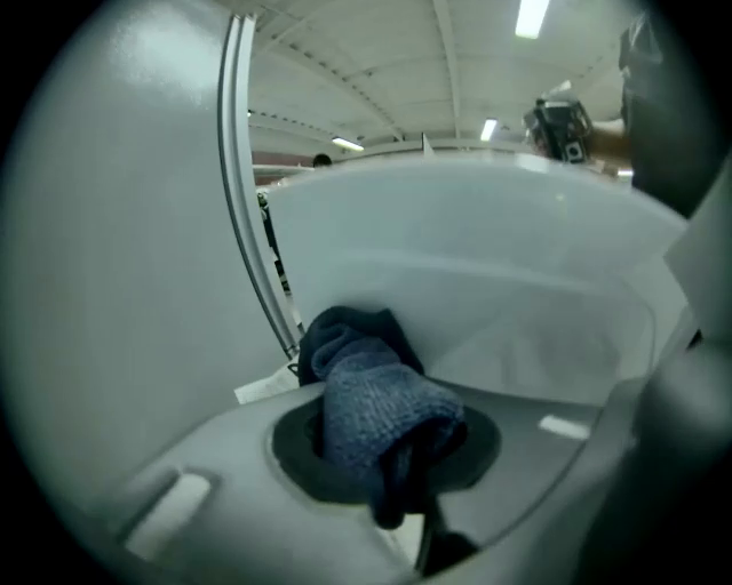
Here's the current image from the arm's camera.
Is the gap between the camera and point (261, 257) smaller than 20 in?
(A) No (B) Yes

B

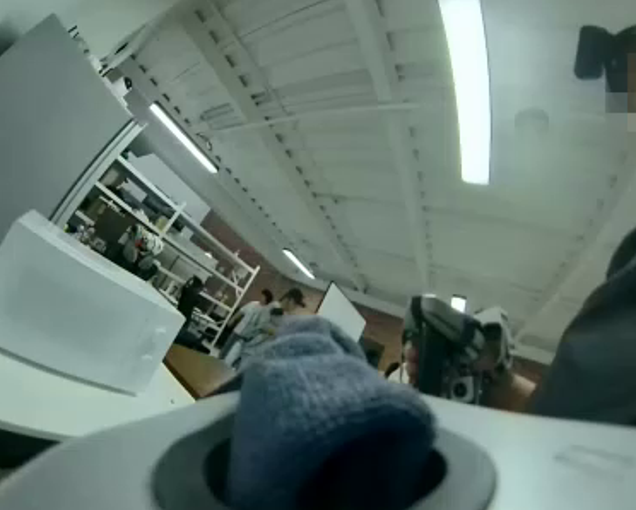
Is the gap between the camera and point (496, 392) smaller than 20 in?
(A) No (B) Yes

B

